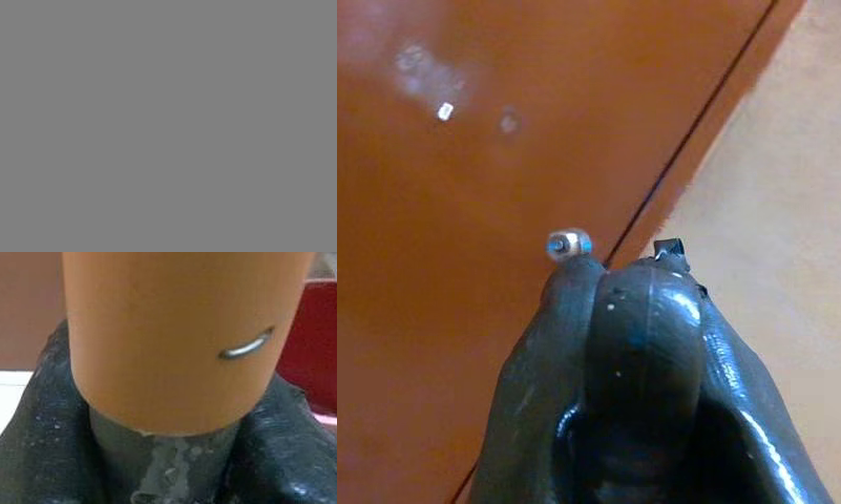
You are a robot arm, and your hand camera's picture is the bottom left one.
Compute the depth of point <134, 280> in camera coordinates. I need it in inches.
approx. 2.4 inches
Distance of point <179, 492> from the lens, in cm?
approx. 7.2 centimeters
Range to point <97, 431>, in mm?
approx. 67 millimeters
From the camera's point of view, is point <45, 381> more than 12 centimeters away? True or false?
false
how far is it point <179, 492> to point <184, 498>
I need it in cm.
approx. 0.2 centimeters
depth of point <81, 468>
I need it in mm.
approx. 63 millimeters
